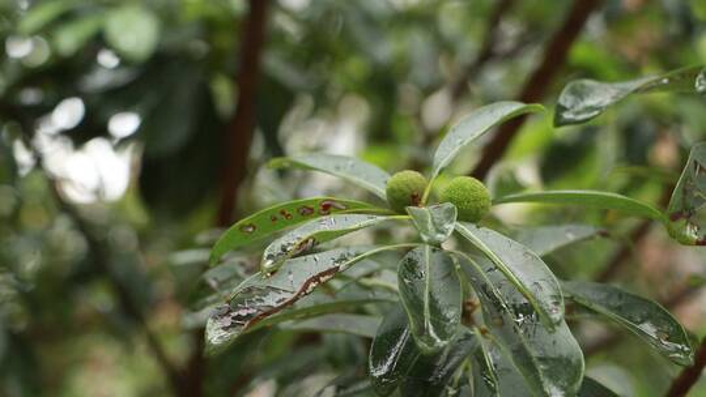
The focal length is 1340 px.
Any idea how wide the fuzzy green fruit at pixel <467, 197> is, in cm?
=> 1.7
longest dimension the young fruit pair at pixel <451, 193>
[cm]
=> 3.7
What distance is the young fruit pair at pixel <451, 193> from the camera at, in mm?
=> 479
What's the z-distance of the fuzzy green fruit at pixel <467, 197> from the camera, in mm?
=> 477
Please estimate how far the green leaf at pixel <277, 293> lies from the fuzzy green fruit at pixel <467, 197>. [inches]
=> 3.0
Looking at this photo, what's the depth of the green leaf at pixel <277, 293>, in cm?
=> 45.4
